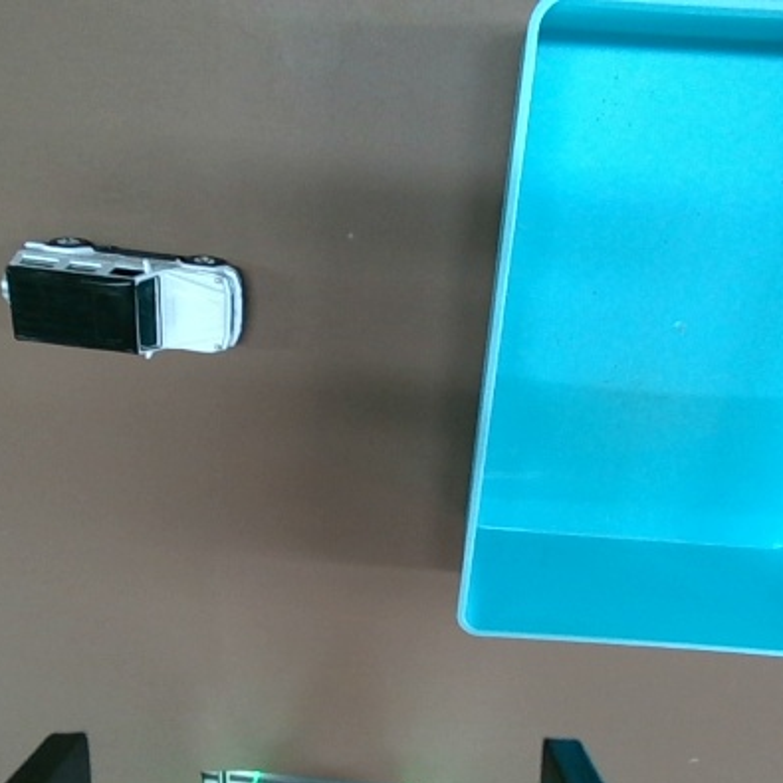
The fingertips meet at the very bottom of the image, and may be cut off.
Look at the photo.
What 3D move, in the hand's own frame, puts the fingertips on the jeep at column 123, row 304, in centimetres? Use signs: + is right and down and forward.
(-12.1, -12.4, 26.4)
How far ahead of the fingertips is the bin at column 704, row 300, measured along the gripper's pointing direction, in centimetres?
29.4
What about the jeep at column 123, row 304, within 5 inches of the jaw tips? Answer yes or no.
No
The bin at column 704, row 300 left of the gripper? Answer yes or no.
No
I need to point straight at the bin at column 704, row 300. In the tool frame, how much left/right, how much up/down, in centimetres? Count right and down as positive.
(20.6, -13.0)
